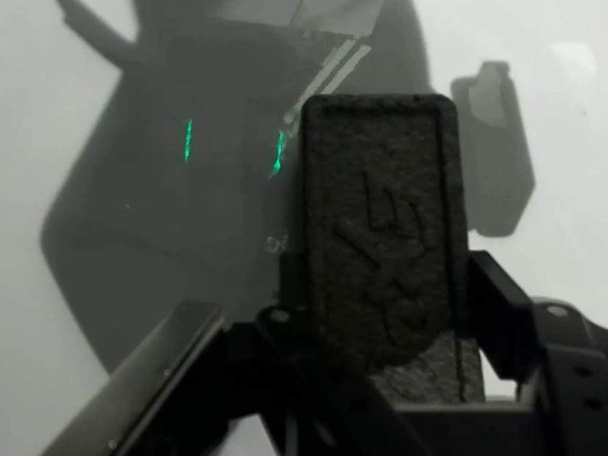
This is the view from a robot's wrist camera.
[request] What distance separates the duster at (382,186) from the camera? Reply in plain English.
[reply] The depth at the duster at (382,186) is 17.2 cm.
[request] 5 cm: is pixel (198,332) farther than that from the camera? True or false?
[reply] true
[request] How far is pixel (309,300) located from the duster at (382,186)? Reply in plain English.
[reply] The real-world distance between pixel (309,300) and the duster at (382,186) is approximately 4.3 cm.
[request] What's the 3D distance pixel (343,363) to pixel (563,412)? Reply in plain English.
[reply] Pixel (563,412) lies at a distance from pixel (343,363) of about 3.6 cm.
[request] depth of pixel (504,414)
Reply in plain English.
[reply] Pixel (504,414) lies at roughly 9.6 cm from the camera.
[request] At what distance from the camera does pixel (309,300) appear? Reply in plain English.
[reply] From the look of it, pixel (309,300) is 15.9 cm from the camera.
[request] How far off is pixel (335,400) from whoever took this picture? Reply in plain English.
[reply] The camera is separated from pixel (335,400) by 8.9 cm.
